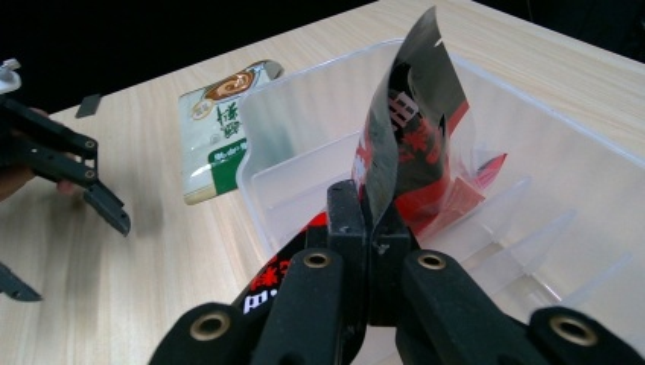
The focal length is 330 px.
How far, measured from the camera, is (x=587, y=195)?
0.15m

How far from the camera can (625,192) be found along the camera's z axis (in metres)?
0.13

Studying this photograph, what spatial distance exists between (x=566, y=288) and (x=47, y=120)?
1.092ft

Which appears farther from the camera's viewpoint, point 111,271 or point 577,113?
point 577,113

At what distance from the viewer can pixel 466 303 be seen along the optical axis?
0.06 metres

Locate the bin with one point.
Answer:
[565,169]

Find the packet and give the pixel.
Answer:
(414,137)

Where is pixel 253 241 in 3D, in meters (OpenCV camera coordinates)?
(-0.050, 0.042, 0.239)

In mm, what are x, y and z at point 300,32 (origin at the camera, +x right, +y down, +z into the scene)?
(-31, -211, 464)

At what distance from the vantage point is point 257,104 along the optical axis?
20.5 centimetres

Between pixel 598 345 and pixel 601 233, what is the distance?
0.13 metres

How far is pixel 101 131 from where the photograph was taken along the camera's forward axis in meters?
0.36

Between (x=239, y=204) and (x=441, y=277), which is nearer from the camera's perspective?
(x=441, y=277)

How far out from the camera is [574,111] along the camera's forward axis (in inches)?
11.11

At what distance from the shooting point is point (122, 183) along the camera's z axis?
30.2cm

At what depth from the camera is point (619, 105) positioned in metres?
0.28

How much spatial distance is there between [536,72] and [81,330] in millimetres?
438

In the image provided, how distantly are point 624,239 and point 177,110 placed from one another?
0.39m

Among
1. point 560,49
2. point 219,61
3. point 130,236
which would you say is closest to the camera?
point 130,236
